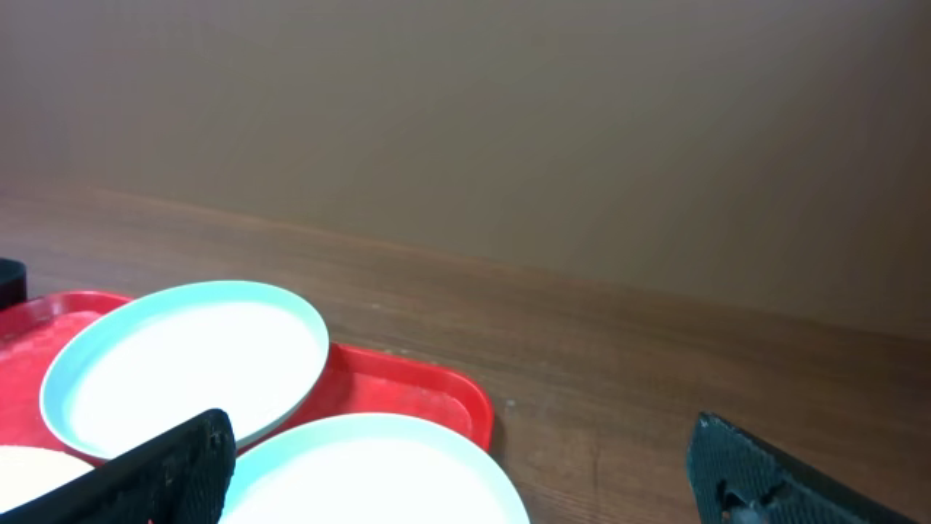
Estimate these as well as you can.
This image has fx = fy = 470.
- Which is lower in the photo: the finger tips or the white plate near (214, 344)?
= the finger tips
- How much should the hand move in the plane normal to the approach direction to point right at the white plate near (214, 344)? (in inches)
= 8.2 left / 6.1 down
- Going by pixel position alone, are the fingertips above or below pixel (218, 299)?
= below
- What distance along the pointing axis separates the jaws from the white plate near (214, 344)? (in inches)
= 10.0
